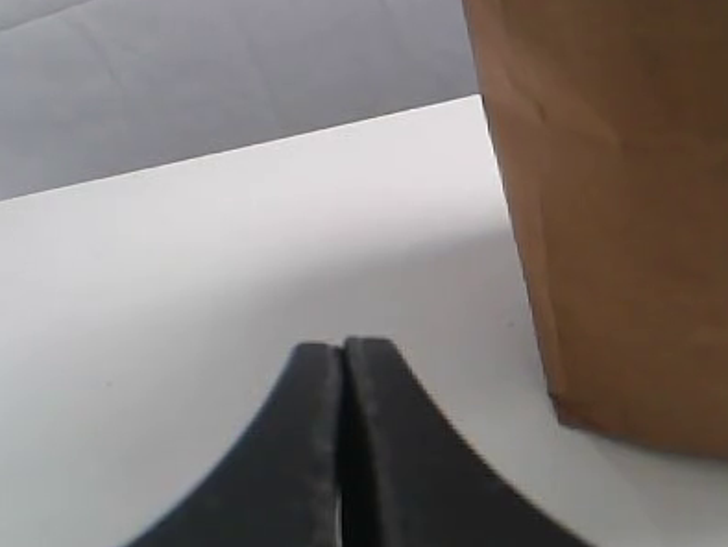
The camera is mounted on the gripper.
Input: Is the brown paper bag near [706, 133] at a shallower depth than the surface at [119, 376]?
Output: yes
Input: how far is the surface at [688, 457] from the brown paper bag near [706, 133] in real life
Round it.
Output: 0.15 metres
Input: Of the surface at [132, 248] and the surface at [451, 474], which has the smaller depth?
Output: the surface at [451, 474]
